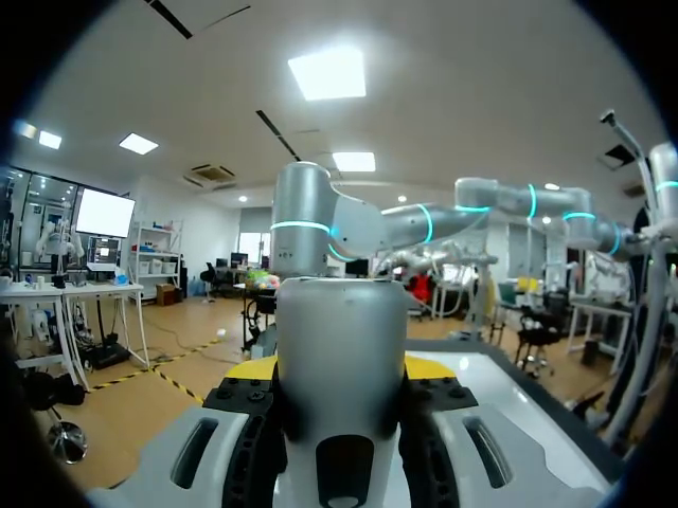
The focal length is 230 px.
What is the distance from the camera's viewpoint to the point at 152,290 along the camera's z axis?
3178mm

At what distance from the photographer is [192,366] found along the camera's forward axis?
155.3 centimetres

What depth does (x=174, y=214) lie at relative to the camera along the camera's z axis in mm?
3806

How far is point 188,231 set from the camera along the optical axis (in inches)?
167.97

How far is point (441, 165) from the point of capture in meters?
2.984

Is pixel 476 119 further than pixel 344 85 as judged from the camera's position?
Yes

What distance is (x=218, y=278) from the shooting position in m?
4.760

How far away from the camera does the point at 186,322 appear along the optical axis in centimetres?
266.7

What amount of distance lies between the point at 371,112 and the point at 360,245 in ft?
7.356

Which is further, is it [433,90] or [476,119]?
[476,119]

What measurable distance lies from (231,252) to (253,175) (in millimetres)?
2789

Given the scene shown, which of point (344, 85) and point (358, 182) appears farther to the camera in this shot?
point (358, 182)

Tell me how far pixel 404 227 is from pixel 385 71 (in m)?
1.799

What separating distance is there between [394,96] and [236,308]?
4283 mm

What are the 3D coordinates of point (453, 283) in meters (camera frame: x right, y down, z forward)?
(2.002, 0.390, 3.752)

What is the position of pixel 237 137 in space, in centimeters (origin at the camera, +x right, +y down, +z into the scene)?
(-140.0, -164.3, 237.9)

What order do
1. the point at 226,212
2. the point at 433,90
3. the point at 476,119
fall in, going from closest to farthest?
the point at 433,90 → the point at 476,119 → the point at 226,212

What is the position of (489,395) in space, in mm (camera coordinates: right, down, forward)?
(327, 300, 358)

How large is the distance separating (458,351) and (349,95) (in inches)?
84.15

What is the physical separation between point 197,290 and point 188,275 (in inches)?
17.80

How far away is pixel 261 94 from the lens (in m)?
1.631

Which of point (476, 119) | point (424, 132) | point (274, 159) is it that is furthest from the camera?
point (274, 159)

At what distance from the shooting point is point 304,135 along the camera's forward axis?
2.512m
